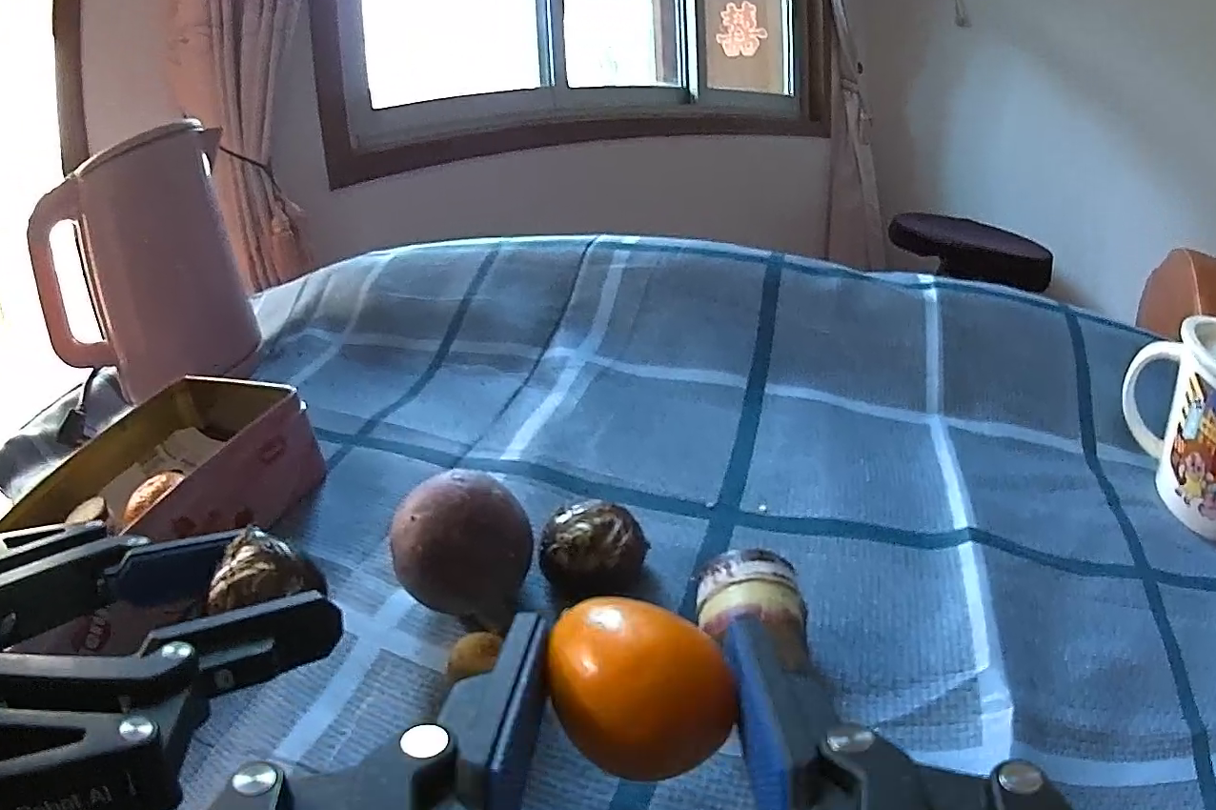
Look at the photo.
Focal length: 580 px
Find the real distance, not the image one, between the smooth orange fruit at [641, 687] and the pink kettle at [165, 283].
I'd say 46.2 centimeters.

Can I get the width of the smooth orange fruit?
Close to 3.2 centimeters.

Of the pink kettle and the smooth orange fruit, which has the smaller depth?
It's the smooth orange fruit.

